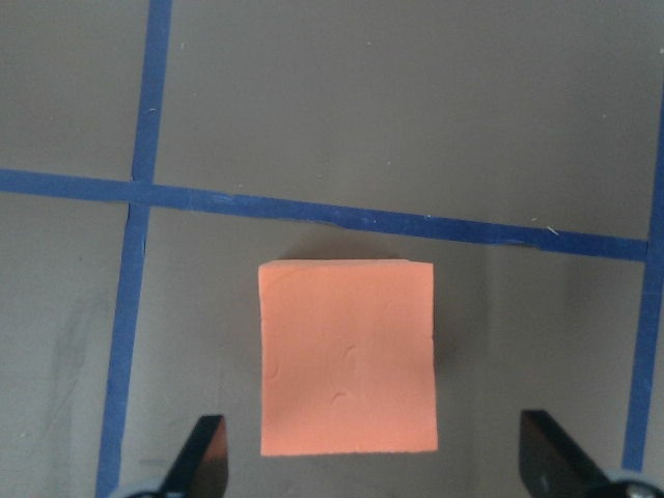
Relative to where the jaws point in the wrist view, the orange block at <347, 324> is 3.4 centimetres up.
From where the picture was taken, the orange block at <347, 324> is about 15.7 centimetres away.
